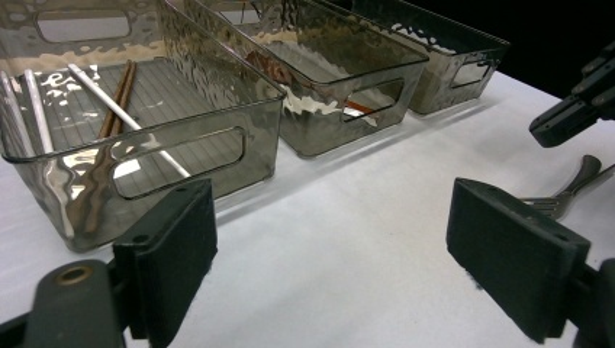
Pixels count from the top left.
Query: How far into the scene is point (388, 42), counting from the camera? [millimeters]
Result: 348
Query: How much depth separates point (222, 195) from point (435, 41)? [millimeters]
Result: 240
Query: Which is farther out, point (118, 80) or point (115, 222)?
Result: point (118, 80)
Query: Where along the depth axis is point (406, 123), counting from the camera? [millimeters]
Result: 366
Query: What distance separates point (472, 260) from the camera? [millimeters]
Result: 87
Query: Estimate how far point (115, 222) lies from point (388, 42) in the physical scene. [millimeters]
Result: 313
